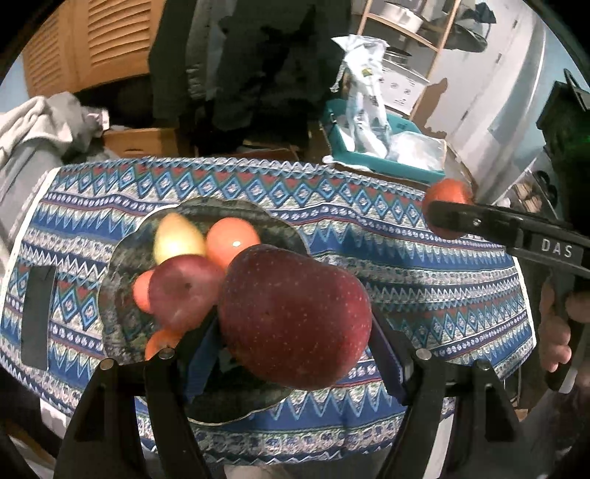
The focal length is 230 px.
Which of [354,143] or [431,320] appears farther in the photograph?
[354,143]

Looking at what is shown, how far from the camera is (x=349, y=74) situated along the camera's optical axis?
38.6 cm

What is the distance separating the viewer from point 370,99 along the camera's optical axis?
16.82 inches

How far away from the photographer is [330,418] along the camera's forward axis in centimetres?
18.6

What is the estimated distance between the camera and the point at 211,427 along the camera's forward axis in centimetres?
15.8

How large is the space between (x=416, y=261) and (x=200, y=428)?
0.374 meters

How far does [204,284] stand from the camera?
0.169m

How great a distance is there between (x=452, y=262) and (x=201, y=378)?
44.6 centimetres

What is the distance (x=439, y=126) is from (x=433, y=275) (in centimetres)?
177.0

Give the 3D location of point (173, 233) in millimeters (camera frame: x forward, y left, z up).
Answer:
(211, 124, 16)

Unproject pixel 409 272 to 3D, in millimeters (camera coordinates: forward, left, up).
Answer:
(315, -179, -37)

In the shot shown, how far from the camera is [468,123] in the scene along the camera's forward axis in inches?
47.55

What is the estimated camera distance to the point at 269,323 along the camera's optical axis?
0.255 feet

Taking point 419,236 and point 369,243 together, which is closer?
point 369,243

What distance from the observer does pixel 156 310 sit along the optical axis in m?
0.151

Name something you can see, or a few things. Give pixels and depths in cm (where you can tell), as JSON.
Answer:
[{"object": "orange-red round fruit", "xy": [232, 240], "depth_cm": 22.2}, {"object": "dark scalloped plate", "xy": [121, 258]}, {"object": "yellow pear-like fruit", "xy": [177, 240], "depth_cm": 21.0}, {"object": "blue patterned tablecloth", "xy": [405, 265], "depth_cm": 31.9}, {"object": "large dark red apple", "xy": [295, 317], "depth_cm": 7.7}, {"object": "smaller red apple", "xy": [184, 291], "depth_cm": 16.0}]

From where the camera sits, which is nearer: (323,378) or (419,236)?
(323,378)

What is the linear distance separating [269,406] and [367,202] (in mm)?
314
